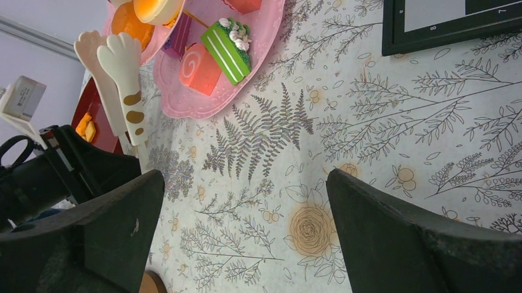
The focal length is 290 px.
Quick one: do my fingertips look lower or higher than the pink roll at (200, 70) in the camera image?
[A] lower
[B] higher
A
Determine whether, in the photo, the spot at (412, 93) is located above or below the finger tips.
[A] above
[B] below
A
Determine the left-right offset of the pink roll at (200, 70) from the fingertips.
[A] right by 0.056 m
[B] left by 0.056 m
B
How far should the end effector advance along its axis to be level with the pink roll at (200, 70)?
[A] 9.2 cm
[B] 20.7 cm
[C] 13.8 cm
B
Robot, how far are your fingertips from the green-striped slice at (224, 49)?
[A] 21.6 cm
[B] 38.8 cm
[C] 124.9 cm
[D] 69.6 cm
A
